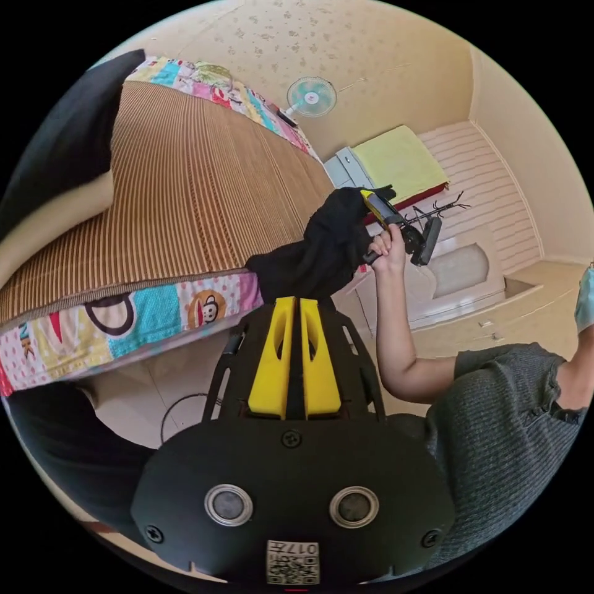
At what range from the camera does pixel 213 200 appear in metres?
0.325

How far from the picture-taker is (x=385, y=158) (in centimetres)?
151.6

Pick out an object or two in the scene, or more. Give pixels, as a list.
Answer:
- cable (169,411)
- pants (321,247)

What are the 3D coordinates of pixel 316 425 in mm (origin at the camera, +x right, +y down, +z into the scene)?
(6, 41, 50)

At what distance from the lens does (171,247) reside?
23.5cm

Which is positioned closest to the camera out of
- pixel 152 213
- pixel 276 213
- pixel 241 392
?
pixel 241 392

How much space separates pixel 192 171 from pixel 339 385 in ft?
1.612

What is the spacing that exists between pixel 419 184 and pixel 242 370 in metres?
2.400

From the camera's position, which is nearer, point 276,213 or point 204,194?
point 204,194

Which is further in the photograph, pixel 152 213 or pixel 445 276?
pixel 445 276

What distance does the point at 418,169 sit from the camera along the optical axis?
53.51 inches

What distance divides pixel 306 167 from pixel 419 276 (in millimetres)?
2057

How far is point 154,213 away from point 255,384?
13.14 inches

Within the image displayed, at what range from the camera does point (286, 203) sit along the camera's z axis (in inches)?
21.96

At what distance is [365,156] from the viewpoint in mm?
1632

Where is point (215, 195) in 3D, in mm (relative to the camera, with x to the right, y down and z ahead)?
(-192, -247, 331)

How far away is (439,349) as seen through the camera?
100.4 cm

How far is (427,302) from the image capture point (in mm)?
2060
